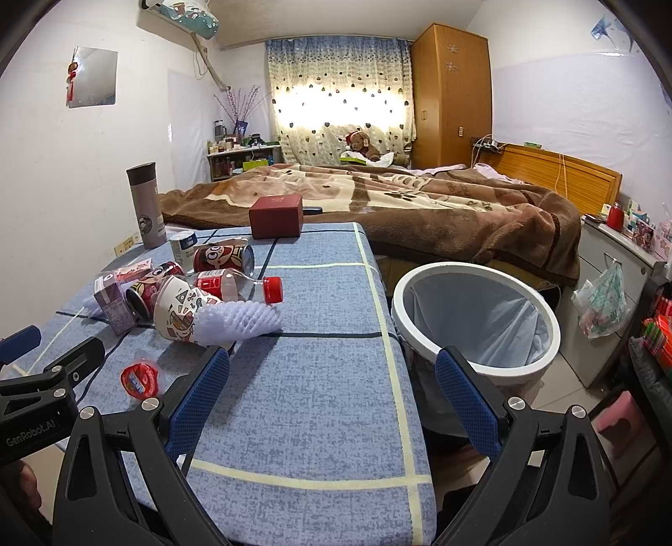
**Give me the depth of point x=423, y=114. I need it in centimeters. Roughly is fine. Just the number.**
195

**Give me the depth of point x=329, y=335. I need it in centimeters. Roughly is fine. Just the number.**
26

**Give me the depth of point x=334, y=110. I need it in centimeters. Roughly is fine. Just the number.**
228

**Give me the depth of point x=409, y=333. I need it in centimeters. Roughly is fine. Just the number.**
25

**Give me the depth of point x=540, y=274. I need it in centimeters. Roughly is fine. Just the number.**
72

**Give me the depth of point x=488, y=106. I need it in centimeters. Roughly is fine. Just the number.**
154

